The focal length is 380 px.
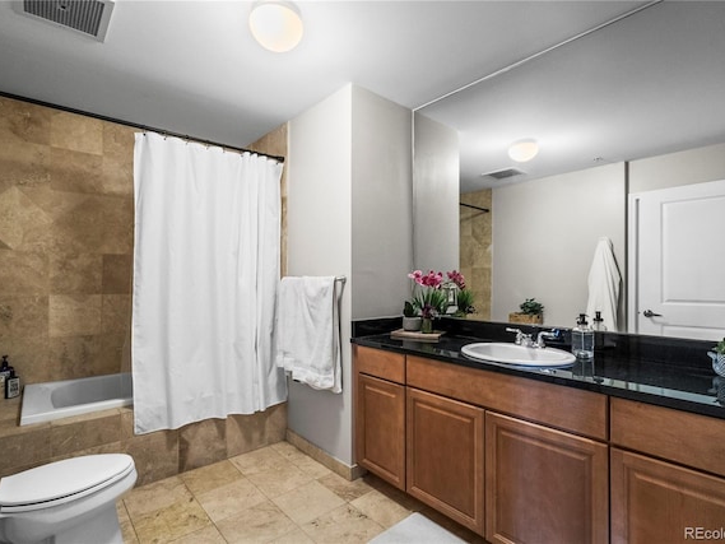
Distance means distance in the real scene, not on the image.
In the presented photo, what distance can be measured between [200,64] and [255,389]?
193 cm

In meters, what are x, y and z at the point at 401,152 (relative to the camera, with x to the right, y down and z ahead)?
(0.25, -0.78, 2.44)

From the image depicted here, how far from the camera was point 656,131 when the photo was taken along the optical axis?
5.27 feet

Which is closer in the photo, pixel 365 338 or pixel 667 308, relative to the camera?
pixel 667 308

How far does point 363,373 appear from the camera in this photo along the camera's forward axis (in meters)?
2.14

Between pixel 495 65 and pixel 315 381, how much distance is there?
2003mm

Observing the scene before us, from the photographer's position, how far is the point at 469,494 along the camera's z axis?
160 centimetres

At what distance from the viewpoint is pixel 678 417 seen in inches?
43.0

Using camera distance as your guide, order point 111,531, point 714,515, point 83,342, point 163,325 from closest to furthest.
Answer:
point 714,515, point 111,531, point 163,325, point 83,342

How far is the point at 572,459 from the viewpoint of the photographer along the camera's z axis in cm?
130

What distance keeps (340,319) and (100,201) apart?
1.96m

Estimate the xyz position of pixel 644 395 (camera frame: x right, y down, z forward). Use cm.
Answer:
(85, 37, 115)

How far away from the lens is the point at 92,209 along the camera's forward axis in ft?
8.68

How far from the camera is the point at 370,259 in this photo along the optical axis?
226cm

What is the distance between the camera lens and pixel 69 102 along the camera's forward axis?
2417 mm

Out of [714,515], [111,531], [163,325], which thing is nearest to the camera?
[714,515]

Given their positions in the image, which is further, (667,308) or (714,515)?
(667,308)

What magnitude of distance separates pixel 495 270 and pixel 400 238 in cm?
62

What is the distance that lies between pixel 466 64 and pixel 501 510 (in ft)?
6.87

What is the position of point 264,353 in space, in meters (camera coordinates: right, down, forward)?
(-0.65, 0.54, 2.48)

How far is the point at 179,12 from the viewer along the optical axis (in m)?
1.62

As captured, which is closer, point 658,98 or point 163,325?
point 658,98

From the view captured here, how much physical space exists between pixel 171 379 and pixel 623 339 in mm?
2302
